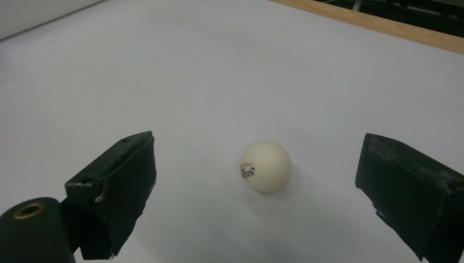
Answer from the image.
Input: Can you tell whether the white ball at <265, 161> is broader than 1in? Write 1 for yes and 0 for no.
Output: 1
